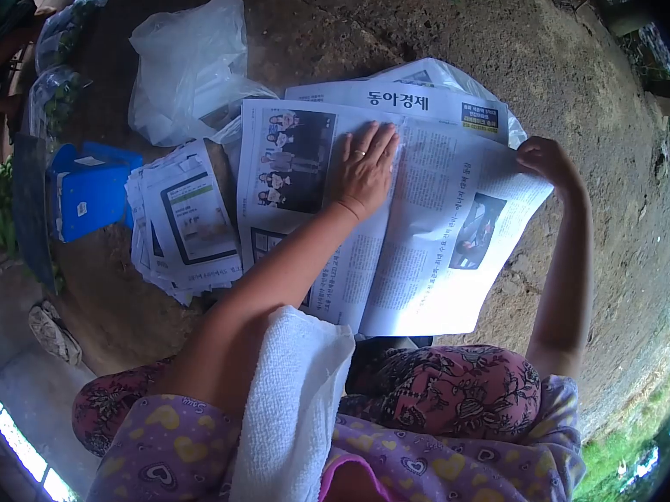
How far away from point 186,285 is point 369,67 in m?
0.604

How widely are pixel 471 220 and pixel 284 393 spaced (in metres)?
0.368

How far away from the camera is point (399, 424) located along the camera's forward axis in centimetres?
21.4

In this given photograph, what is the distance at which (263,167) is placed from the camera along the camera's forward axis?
42.4cm

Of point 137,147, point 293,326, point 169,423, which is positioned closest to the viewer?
point 169,423

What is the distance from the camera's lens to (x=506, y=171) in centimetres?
33.7

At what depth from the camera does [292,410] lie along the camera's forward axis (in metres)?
0.160

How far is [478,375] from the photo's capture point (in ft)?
0.648

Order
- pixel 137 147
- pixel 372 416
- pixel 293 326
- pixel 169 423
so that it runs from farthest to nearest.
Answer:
1. pixel 137 147
2. pixel 372 416
3. pixel 293 326
4. pixel 169 423

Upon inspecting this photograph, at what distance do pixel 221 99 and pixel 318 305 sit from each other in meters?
0.410

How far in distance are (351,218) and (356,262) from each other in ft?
0.315

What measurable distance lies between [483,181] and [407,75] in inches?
8.20

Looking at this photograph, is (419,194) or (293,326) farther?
(419,194)

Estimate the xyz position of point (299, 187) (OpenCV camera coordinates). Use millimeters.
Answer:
(-57, -104, 422)

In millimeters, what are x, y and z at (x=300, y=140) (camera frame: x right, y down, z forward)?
(-55, -180, 403)

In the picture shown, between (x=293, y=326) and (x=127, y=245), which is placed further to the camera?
(x=127, y=245)

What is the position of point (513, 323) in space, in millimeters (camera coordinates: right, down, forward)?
(442, 175, 525)

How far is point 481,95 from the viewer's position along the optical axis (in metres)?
0.353

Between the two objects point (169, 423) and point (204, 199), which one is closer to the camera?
point (169, 423)

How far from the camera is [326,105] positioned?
0.385 meters

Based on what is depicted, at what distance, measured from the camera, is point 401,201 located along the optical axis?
0.409 m

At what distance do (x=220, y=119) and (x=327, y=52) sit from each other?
0.230 meters

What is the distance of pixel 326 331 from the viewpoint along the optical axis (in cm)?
29.9
